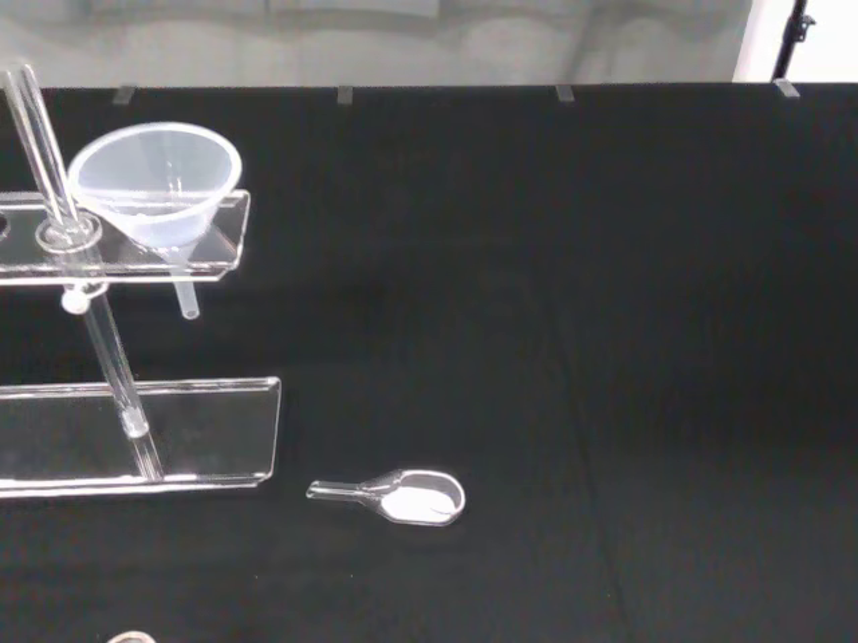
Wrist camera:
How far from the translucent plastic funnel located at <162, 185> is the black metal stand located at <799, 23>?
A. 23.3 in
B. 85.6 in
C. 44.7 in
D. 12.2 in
C.

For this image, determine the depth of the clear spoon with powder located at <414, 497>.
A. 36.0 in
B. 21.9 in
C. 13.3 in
B.

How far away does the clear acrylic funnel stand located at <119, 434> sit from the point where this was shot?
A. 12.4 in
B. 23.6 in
B.

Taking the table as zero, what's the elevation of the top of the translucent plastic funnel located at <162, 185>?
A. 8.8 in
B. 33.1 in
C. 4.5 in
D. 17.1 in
A.

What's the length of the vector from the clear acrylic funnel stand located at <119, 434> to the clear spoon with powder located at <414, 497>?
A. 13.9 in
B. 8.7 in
B.

